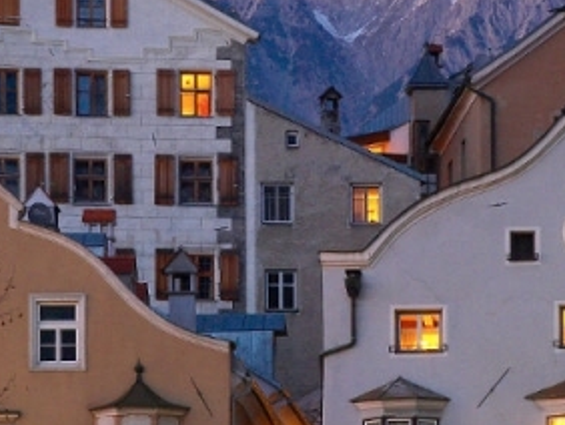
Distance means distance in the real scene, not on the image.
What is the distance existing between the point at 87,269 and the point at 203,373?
3810 mm

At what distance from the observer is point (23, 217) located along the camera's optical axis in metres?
74.4

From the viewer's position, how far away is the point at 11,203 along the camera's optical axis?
74.1 metres

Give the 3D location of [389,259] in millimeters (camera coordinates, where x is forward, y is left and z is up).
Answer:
(75181, -2640, -1161)

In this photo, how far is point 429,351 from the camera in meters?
74.8

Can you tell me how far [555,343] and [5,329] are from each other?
43.9 ft

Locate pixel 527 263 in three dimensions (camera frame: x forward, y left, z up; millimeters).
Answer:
(75051, -6043, -1261)

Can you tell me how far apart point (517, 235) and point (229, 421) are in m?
8.51

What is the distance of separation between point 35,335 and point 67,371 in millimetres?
1166

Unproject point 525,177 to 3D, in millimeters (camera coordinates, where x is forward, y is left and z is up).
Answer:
(75134, -6003, 863)

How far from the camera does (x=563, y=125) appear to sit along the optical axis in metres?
75.2

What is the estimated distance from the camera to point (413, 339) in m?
74.9

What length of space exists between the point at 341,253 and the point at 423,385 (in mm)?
3814

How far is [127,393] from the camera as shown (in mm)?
73427

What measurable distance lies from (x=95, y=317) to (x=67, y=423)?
2646mm

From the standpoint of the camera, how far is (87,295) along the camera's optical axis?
74044mm

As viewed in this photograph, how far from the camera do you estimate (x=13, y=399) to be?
73.6 metres

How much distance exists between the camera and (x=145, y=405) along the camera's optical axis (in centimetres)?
7291
